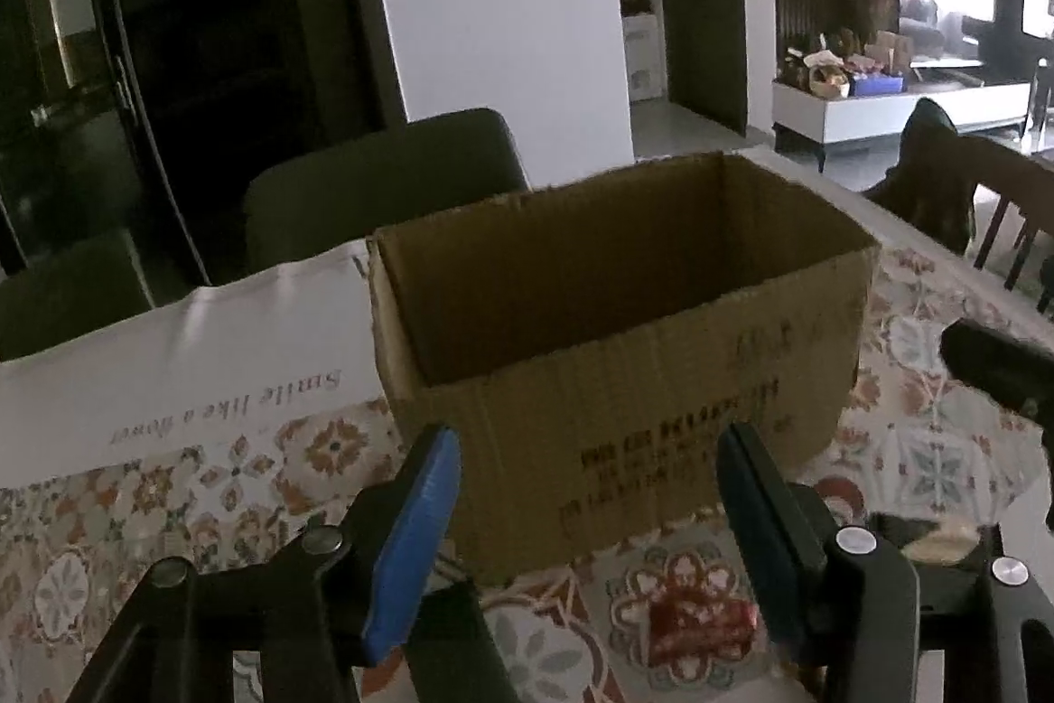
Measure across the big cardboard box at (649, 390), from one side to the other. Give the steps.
Actual span: about 20.0 cm
Edge pixels: (590, 178), (684, 514)
Span in pixels = sqrt((684 - 590)^2 + (514 - 178)^2) = 349 px
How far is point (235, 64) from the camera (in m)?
1.174
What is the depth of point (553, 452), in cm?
22.1
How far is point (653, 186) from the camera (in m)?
0.340
